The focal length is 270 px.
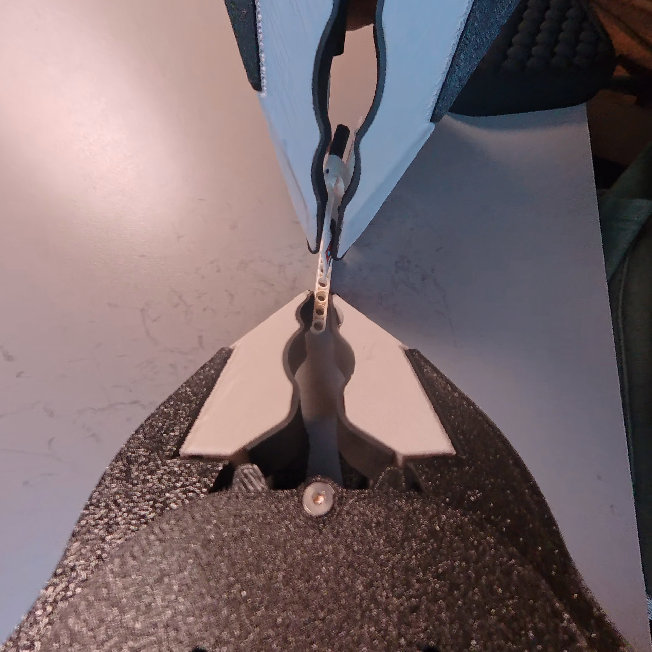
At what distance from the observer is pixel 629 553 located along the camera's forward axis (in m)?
0.15

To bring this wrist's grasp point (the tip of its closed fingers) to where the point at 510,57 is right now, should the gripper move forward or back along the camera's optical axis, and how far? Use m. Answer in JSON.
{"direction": "forward", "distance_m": 0.040}

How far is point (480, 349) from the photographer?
6.53 inches

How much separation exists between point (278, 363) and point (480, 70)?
9.49 inches

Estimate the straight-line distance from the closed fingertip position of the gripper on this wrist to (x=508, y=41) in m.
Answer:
0.23

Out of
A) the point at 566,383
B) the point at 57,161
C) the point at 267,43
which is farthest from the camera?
the point at 566,383

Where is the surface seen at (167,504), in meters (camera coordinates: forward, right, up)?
(0.055, -0.032, -0.036)

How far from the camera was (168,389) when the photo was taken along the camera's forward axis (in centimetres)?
13.2

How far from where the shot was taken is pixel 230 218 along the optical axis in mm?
155

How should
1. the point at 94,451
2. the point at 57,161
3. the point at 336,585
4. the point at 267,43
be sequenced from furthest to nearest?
the point at 57,161 > the point at 94,451 > the point at 267,43 > the point at 336,585

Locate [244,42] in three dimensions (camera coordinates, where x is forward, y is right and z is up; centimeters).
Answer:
(8.8, -2.6, 9.1)

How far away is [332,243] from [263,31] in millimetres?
78

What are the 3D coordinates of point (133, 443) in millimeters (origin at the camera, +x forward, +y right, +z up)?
(66, -46, -28)

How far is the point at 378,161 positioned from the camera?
0.10 m

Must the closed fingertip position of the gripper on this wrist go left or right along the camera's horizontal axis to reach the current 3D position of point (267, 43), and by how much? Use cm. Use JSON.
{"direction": "left", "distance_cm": 1.9}

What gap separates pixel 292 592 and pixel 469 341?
0.518ft

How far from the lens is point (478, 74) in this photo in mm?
186

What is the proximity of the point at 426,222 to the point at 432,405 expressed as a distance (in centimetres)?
14.0

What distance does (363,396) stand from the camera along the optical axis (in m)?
0.08

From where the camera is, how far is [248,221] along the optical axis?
0.16 metres

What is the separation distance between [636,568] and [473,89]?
1.017ft

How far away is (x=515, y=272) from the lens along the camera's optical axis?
0.595 ft

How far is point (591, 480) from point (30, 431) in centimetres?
29.0

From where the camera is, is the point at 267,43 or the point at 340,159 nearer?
the point at 267,43

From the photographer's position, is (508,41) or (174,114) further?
(508,41)

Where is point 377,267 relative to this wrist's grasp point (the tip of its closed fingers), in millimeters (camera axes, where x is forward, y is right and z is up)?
(12, 31, 21)

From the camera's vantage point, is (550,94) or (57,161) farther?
(550,94)
